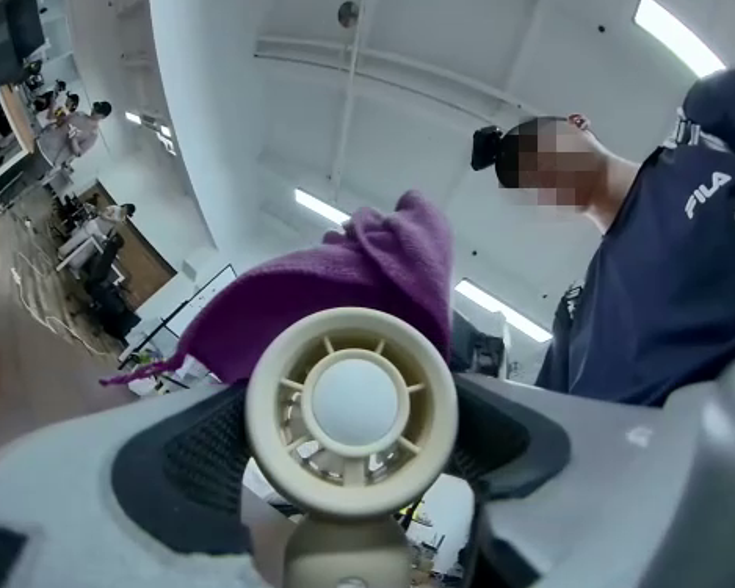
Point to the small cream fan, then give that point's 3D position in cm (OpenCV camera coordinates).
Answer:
(351,408), at (-0.4, 3.6, 7.1)

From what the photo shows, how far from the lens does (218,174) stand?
8.433 ft

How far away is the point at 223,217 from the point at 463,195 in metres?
3.322

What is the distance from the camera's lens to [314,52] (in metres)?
1.726

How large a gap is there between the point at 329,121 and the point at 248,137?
4.207ft

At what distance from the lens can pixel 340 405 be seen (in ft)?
0.232

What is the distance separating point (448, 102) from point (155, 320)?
4.413 meters

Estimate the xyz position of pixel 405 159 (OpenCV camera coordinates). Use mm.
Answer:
(437, -1471, 2344)

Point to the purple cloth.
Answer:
[334, 283]

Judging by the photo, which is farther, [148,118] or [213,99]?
[148,118]

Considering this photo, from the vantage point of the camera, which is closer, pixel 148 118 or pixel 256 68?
pixel 256 68

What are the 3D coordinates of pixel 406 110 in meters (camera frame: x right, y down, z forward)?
(0.424, -1.794, 1.927)

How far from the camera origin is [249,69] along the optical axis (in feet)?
6.304

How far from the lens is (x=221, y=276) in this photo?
2162 millimetres

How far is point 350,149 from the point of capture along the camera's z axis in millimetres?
2519

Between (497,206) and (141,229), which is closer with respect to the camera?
(497,206)

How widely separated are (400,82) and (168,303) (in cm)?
418.3

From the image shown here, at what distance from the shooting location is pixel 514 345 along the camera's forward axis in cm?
325.6

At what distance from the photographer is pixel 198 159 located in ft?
7.083
